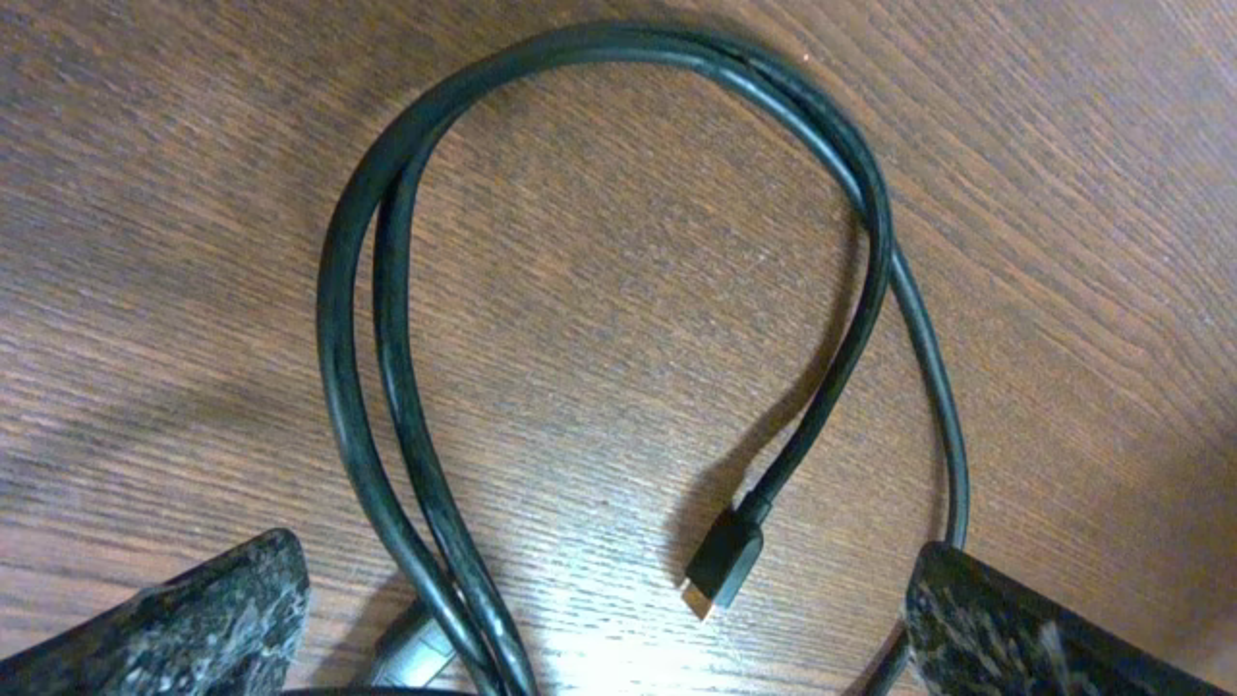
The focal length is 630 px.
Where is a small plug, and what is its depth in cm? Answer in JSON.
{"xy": [727, 553], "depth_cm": 16.4}
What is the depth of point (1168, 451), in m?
0.243
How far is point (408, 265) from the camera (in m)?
0.125
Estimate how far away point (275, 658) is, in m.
0.086
